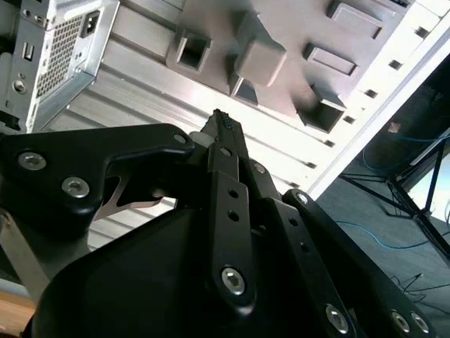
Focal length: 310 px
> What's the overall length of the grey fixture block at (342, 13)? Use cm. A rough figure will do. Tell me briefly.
Estimated 6 cm.
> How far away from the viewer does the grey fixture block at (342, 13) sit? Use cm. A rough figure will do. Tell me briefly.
Roughly 31 cm.
